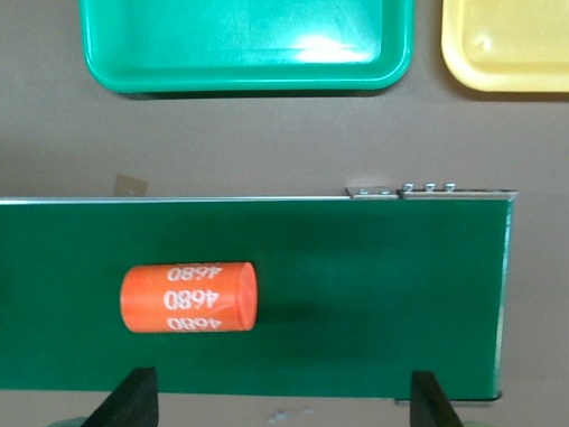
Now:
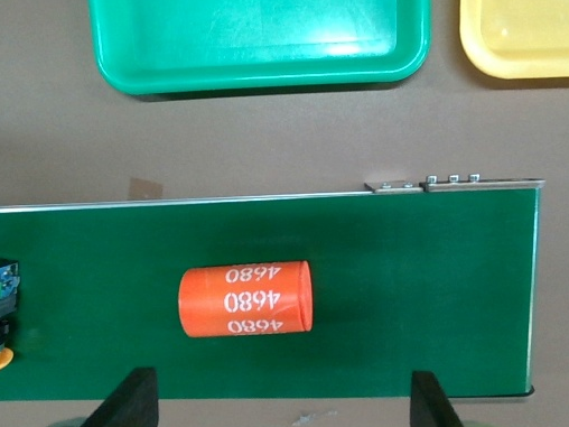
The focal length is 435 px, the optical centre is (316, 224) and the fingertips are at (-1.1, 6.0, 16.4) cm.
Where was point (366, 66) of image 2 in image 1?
[350, 73]
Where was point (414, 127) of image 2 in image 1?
[396, 134]
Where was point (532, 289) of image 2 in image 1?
[502, 297]
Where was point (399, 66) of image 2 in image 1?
[382, 75]
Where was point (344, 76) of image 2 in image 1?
[328, 82]
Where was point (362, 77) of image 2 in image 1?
[345, 84]
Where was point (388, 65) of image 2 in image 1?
[371, 73]
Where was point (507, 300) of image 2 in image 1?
[476, 307]
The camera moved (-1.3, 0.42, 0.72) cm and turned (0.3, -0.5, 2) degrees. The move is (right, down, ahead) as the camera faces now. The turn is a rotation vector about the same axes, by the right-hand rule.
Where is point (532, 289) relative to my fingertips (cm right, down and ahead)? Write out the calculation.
In image 1: (502, 297)
Lens distortion: small
Without the rotation = (502, 297) rotated by (-0.3, 0.5, -2) degrees = (509, 293)
Parallax in x = 509 - 532 = -23 px
Pixels from centre = 509 - 316 = 193 px
Depth = (focal length * move right - pixels from centre * move ahead) / parallax = (435 * (-1.3) - 193 * 0.72) / (-23) = (-565.5 - 138.96) / (-23) = -704.46 / (-23) = 30.6 cm
Right of the camera: about 15.3 cm
Down from the camera: about 4.6 cm
From the fingertips = (right, down, depth) - fingertips = (15.3, 4.6, 30.6) - (-1.1, 6.0, 16.4) = (16.4, -1.4, 14.2) cm
Between the fingers? no
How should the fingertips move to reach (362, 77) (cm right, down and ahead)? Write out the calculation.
In image 1: (345, 84)
Lens distortion: small
Without the rotation = (345, 84) rotated by (-0.3, 0.5, -2) degrees = (344, 85)
Parallax in x = 344 - 362 = -18 px
Pixels from centre = 344 - 316 = 28 px
Depth = (focal length * move right - pixels from centre * move ahead) / parallax = (435 * (-1.3) - 28 * 0.72) / (-18) = (-565.5 - 20.16) / (-18) = -585.66 / (-18) = 32.5 cm
Right of the camera = (x - centre x) * depth / focal length = (362 - 316) * 32.5 / 435 = 3.4 cm
Down from the camera = (y - centre y) * depth / focal length = (77 - 224) * 32.5 / 435 = -11.0 cm
From the fingertips = (right, down, depth) - fingertips = (3.4, -11.0, 32.5) - (-1.1, 6.0, 16.4) = (4.5, -17.0, 16.1) cm
Between the fingers? no
